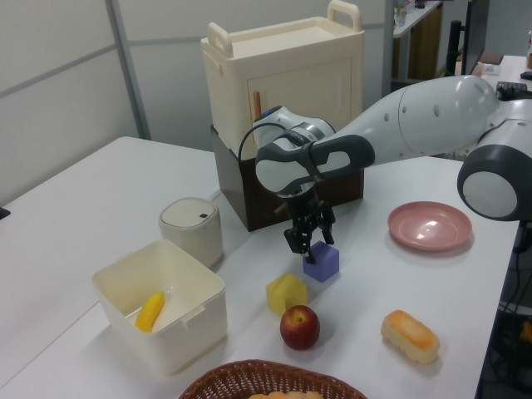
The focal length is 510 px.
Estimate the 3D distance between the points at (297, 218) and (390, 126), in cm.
37.9
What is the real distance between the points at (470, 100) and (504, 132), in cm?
6.0
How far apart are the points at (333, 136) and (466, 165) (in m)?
0.224
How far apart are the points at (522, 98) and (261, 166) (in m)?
0.424
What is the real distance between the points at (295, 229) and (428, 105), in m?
0.461
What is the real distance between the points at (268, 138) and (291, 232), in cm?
20.9
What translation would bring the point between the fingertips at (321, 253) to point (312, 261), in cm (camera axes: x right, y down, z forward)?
-2.2, 1.5, -3.5
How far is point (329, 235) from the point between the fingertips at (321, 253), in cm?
4.4
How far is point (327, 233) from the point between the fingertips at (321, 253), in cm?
4.6
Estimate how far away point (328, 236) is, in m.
1.161
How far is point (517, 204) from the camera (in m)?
0.616
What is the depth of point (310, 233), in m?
1.098
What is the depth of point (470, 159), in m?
0.648
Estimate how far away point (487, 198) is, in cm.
62.9
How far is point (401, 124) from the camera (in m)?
0.733
